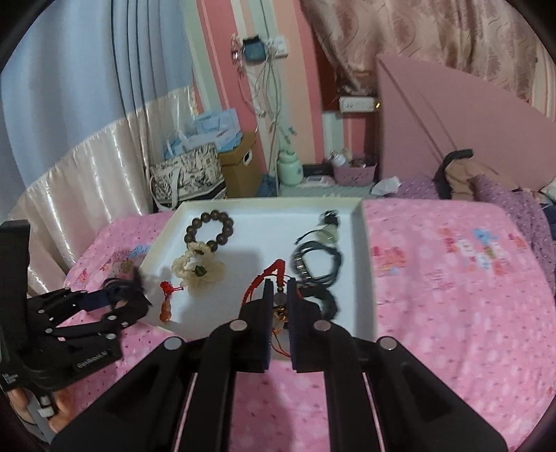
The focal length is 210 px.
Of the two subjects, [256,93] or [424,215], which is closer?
[424,215]

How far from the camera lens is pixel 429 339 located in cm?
17.1

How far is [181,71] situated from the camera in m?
0.696

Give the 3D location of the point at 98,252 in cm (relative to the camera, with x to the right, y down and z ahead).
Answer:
(-42.7, 5.7, 37.1)

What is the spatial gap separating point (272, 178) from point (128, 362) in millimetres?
981

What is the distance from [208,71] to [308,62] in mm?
434

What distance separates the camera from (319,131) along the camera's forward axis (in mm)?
880

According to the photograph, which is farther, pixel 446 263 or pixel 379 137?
pixel 379 137

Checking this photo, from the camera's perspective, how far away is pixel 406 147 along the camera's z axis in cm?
71.2

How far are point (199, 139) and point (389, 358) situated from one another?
0.913 m

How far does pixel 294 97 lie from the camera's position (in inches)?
30.86

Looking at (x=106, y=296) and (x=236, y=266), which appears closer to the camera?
(x=106, y=296)

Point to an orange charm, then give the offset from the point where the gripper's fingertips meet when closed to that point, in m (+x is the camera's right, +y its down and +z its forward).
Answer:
(167, 303), offset (-0.160, 0.070, 0.135)

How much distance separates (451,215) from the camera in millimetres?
289

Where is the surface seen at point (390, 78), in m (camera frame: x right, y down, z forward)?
(0.423, -0.566, 0.581)

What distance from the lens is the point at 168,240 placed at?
0.349m

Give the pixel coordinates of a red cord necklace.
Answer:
[275, 271]

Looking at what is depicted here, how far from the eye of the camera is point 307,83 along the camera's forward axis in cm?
73.2

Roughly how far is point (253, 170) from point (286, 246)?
27.22 inches
